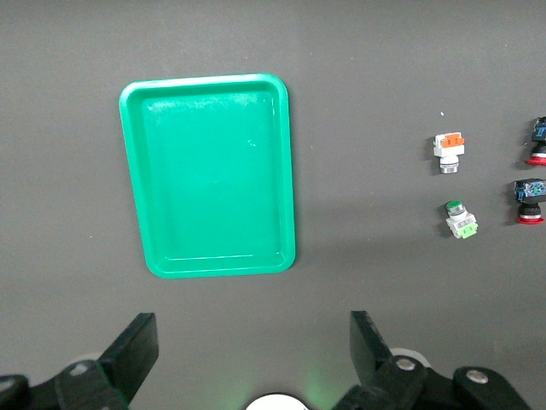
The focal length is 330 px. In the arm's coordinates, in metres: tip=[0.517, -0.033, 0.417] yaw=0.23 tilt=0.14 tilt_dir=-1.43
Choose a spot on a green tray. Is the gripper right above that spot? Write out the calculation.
Green tray: at (207, 138)
Where the gripper would land: (272, 190)
Error right in the picture ≈ -0.106 m
Error up in the picture ≈ 0.091 m
Picture right, in the arm's axes = (cos(yaw), sin(yaw)) = (cos(0.23), sin(0.23)) = (0.974, 0.228)
Picture up, in the arm's axes = (-sin(yaw), cos(yaw)) = (-0.228, 0.974)
Move = error right · picture right + error up · picture up = -0.106 · (0.974, 0.228) + 0.091 · (-0.228, 0.974) = (-0.124, 0.064) m
Target = tip + move = (0.517, -0.033) + (-0.124, 0.064) = (0.393, 0.031) m
Distance to move = √((-0.124)² + 0.064²) = 0.140 m
Lined up (within 0.02 m)? 0.140 ≥ 0.02, so no
